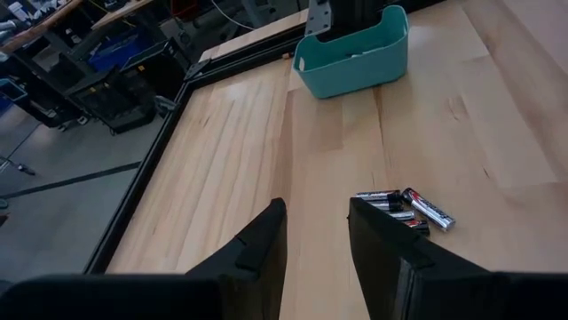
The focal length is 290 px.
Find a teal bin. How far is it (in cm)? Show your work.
Location: (353, 62)
Opposite edges: (301, 76), (407, 37)
Span in the image = √((407 − 301)² + (76 − 37)²) = 113 px
Physical span ≈ 13.6 cm
Distance from the camera = focal length × physical span ÷ span in the image = 290 × 13.6 ÷ 113 = 34.9 cm
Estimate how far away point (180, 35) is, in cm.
348.6
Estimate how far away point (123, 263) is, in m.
0.39
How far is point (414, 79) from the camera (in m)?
0.37
